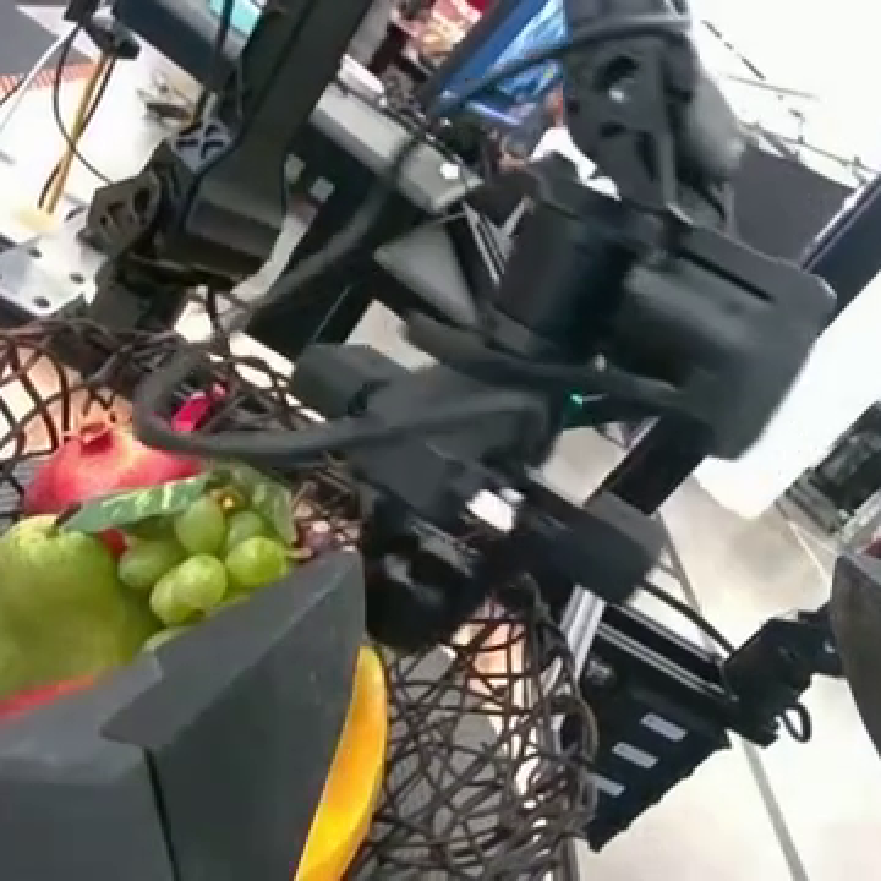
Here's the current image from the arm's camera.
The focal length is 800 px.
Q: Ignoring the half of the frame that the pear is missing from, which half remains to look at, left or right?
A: left
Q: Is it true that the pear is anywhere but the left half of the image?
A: no
